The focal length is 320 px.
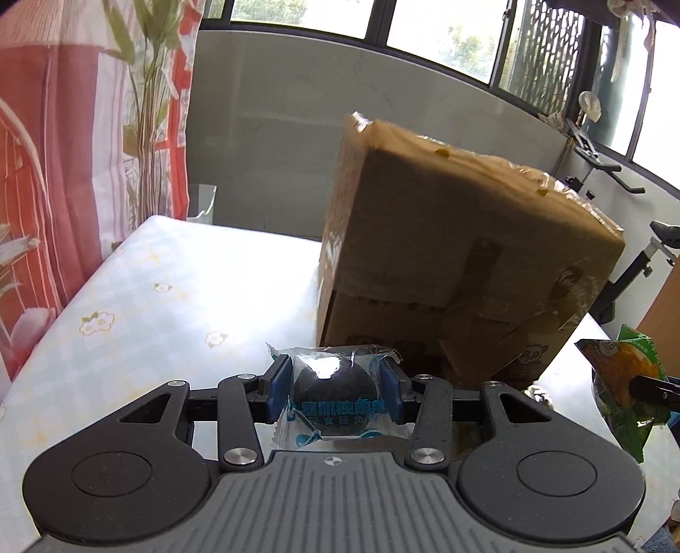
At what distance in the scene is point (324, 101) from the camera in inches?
49.64

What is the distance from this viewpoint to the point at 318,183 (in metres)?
1.502

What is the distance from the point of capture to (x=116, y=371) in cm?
24.7

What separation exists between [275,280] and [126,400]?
0.251 m

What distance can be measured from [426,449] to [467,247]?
0.201m

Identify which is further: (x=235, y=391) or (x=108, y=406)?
(x=108, y=406)

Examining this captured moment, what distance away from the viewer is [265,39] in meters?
1.039

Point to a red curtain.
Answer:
(64, 170)

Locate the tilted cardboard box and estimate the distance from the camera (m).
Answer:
(459,272), 0.246 m

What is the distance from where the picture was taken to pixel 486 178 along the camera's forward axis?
0.199 metres

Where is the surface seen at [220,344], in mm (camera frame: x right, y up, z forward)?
(-117, -59, 313)

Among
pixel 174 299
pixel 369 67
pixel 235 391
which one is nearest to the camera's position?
pixel 235 391

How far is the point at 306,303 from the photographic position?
1.304 ft

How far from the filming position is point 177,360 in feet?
0.921

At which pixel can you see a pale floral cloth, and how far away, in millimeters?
(128, 306), 320 millimeters

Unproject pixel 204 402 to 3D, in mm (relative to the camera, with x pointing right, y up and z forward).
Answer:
(-40, -35, 88)

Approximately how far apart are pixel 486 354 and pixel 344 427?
0.610 feet

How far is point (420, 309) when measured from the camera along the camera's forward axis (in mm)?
268

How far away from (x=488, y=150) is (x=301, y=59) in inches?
43.90

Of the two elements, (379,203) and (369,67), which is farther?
(369,67)
